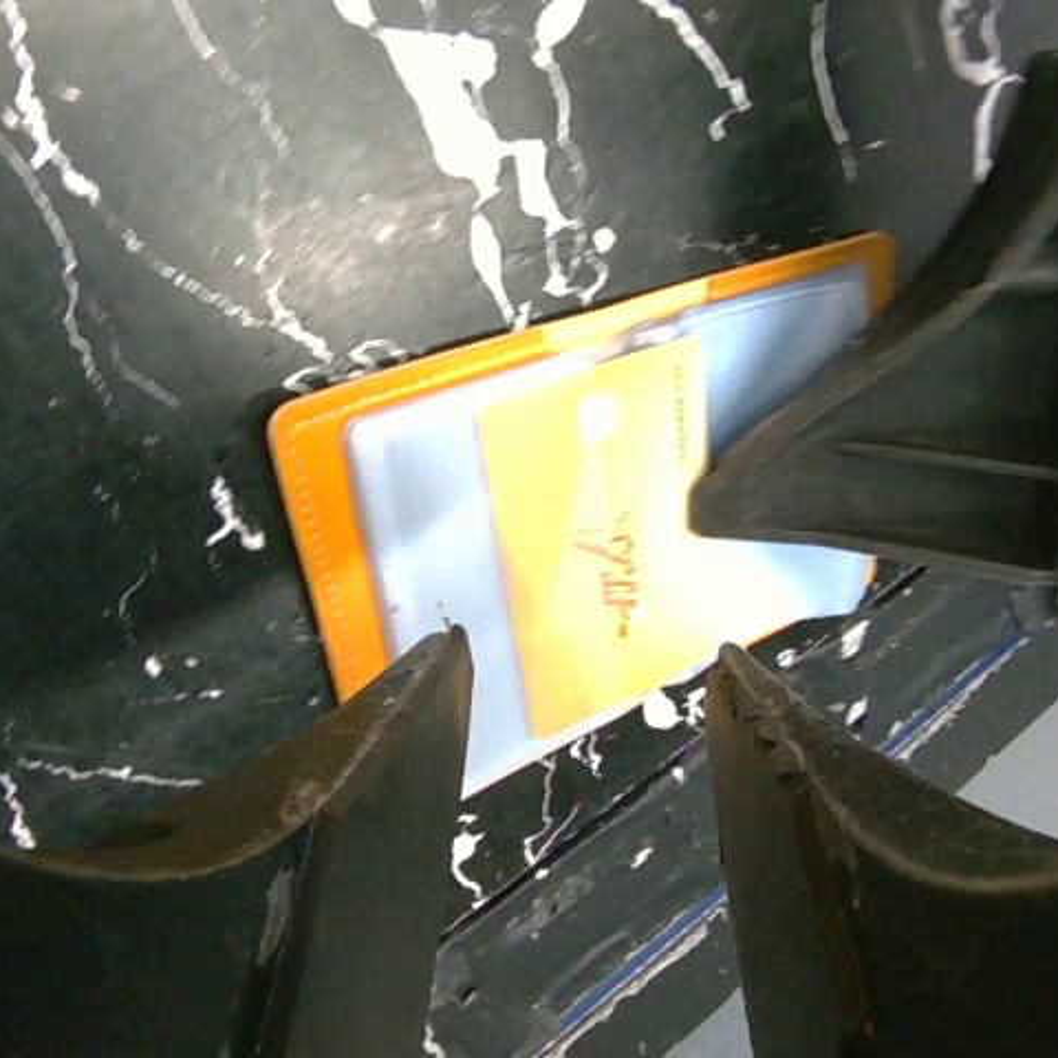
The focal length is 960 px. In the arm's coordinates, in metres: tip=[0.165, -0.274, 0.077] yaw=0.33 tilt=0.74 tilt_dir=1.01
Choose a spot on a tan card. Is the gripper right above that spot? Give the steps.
Tan card: pixel (594, 552)
Where the gripper would land: (425, 531)
Gap right in the image: about 0.039 m
Gap up in the image: about -0.015 m
Image right, in the arm's axes = (cos(yaw), sin(yaw)) = (cos(0.33), sin(0.33)) = (0.946, 0.324)
Image up, in the arm's axes = (-sin(yaw), cos(yaw)) = (-0.324, 0.946)
Move = gap right * image right + gap up * image up = 0.039 * (0.946, 0.324) + (-0.015) * (-0.324, 0.946) = (0.042, -0.002) m
Goal = tip + move = (0.165, -0.274) + (0.042, -0.002) = (0.207, -0.276) m
Length of the move = sqrt(0.042^2 + (-0.002)^2) = 0.042 m
Lined up (within 0.02 m)? 0.042 >= 0.02, so no
